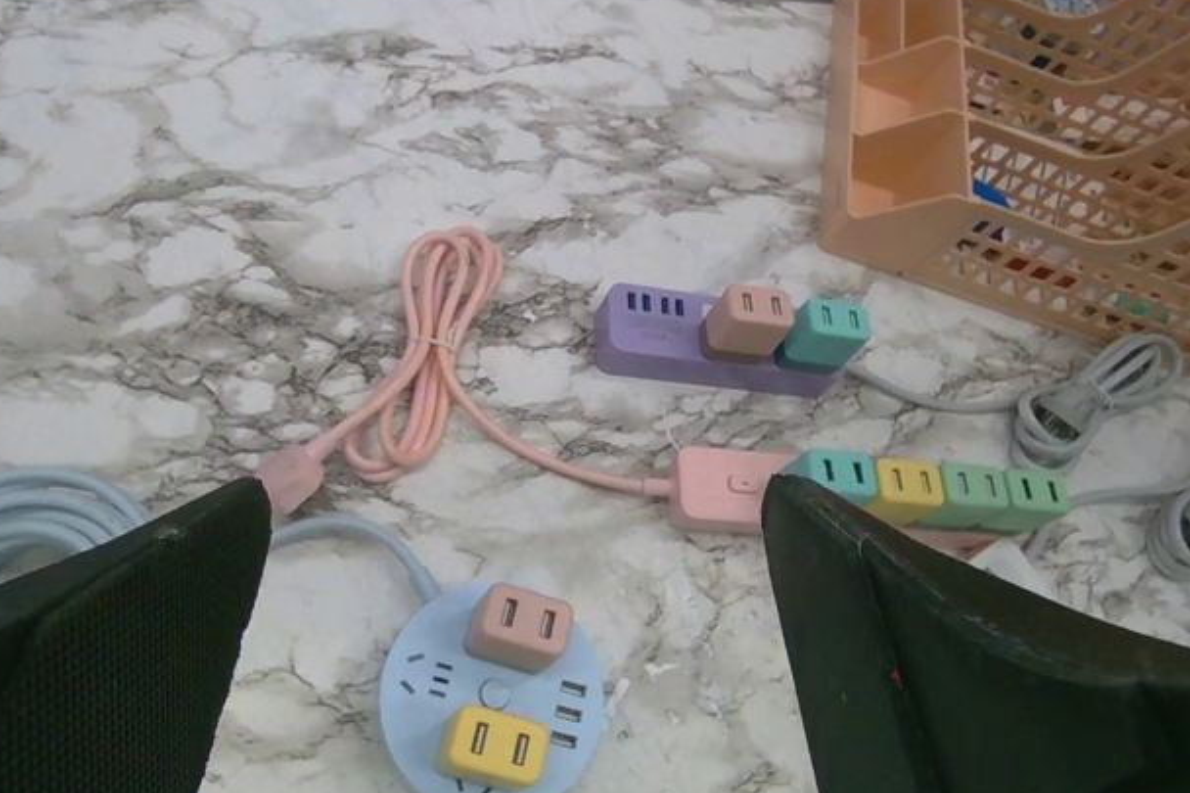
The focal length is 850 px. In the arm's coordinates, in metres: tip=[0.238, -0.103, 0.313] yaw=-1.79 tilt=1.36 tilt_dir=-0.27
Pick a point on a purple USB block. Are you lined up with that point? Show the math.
Purple USB block: at (650, 318)
Going straight down, the gripper lands at: (394, 701)
Error right in the picture ≈ 0.135 m
Error up in the picture ≈ 0.225 m
Picture right, in the arm's axes = (cos(yaw), sin(yaw)) = (cos(-1.79), sin(-1.79)) = (-0.217, -0.976)
Picture up, in the arm's axes = (-sin(yaw), cos(yaw)) = (0.976, -0.217)
Move = error right × picture right + error up × picture up = 0.135 × (-0.217, -0.976) + 0.225 × (0.976, -0.217) = (0.190, -0.181) m
New position = tip + move = (0.238, -0.103) + (0.190, -0.181) = (0.428, -0.284) m
Distance to move = √(0.190² + (-0.181)²) = 0.262 m
Lined up (within 0.02 m)? 0.262 ≥ 0.02, so no
